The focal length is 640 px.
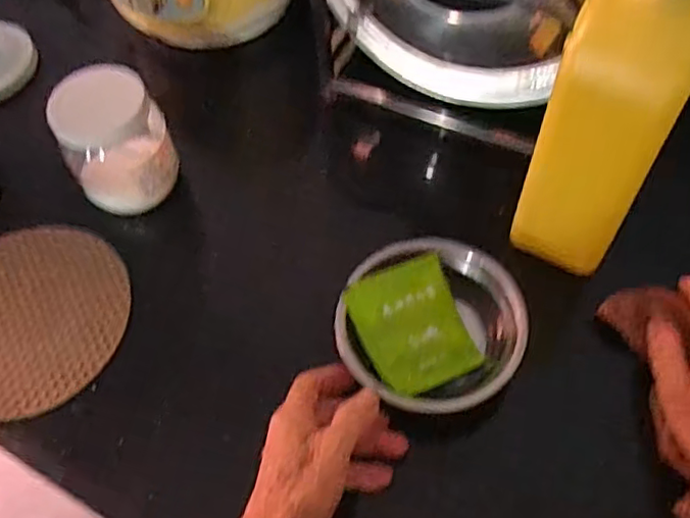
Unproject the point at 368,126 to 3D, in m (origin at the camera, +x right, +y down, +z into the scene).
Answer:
(0.027, -0.147, 0.713)

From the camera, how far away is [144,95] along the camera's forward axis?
1.600ft

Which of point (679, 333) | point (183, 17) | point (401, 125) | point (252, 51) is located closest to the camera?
point (679, 333)

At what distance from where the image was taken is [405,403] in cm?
41.6

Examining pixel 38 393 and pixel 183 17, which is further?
pixel 183 17

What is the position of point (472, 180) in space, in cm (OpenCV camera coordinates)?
(14.3, -8.8, 72.2)

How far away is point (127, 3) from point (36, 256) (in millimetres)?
242

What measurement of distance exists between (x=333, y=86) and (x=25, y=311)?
1.087 feet

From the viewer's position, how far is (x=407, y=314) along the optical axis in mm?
453

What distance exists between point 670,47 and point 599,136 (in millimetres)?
60

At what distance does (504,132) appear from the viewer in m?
0.608

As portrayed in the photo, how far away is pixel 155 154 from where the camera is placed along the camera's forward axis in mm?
510

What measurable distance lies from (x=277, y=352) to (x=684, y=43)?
21.54 inches

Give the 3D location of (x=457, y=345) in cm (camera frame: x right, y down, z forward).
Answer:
(8.0, 6.1, 45.3)

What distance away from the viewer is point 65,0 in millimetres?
976

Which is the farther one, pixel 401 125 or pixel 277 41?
pixel 401 125

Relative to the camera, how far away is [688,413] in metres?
0.393

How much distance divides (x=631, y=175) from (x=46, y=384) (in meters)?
0.425

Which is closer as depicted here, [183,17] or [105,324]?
[105,324]

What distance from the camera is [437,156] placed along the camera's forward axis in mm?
725

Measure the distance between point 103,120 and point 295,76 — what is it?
24.0cm

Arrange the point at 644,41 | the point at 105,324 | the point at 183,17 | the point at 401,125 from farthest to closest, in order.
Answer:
the point at 401,125 > the point at 183,17 > the point at 105,324 > the point at 644,41

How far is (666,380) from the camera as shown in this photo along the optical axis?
417 millimetres
